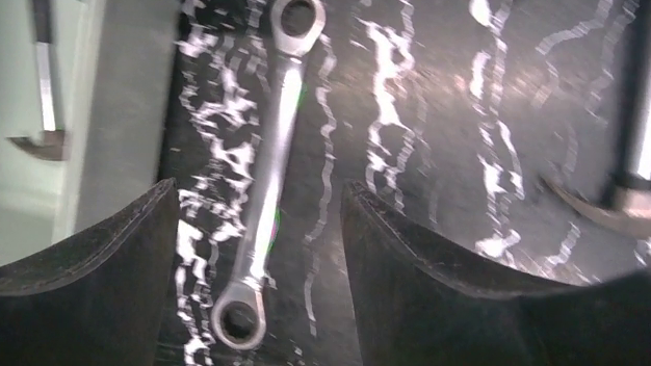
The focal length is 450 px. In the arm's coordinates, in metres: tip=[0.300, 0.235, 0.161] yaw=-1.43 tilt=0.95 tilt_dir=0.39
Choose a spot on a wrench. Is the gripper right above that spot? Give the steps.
Wrench: at (236, 314)
Where the gripper would land: (322, 167)
Offset right in the picture ≈ -0.058 m
Offset up in the picture ≈ -0.098 m
Picture right, in the arm's axes = (cos(yaw), sin(yaw)) = (cos(-1.43), sin(-1.43)) = (0.140, -0.990)
Picture up, in the arm's axes = (-sin(yaw), cos(yaw)) = (0.990, 0.140)
Move = offset right · picture right + offset up · picture up = -0.058 · (0.140, -0.990) + (-0.098) · (0.990, 0.140) = (-0.105, 0.044) m
Goal = tip + move = (0.300, 0.235) + (-0.105, 0.044) = (0.195, 0.279) m
Length of the move = √((-0.105)² + 0.044²) = 0.114 m
Lined up (within 0.02 m)? 0.114 ≥ 0.02, so no
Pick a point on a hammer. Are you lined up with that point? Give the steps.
Hammer: at (641, 216)
Where the gripper would land: (322, 167)
Offset right in the picture ≈ 0.163 m
Offset up in the picture ≈ -0.023 m
Picture right, in the arm's axes = (cos(yaw), sin(yaw)) = (cos(-1.43), sin(-1.43)) = (0.140, -0.990)
Picture up, in the arm's axes = (-sin(yaw), cos(yaw)) = (0.990, 0.140)
Move = offset right · picture right + offset up · picture up = 0.163 · (0.140, -0.990) + (-0.023) · (0.990, 0.140) = (0.000, -0.165) m
Goal = tip + move = (0.300, 0.235) + (0.000, -0.165) = (0.300, 0.070) m
Length of the move = √(0.000² + (-0.165)²) = 0.165 m
Lined up (within 0.02 m)? 0.165 ≥ 0.02, so no
